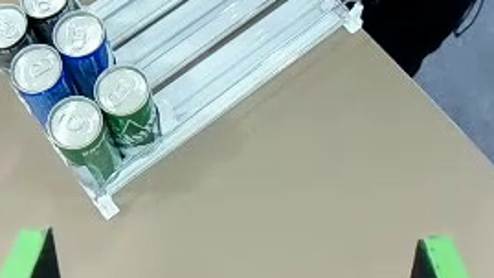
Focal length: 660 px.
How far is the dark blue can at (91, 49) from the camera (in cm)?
64.6
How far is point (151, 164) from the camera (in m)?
0.719
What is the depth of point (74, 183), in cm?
71.2
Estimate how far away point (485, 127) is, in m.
1.695
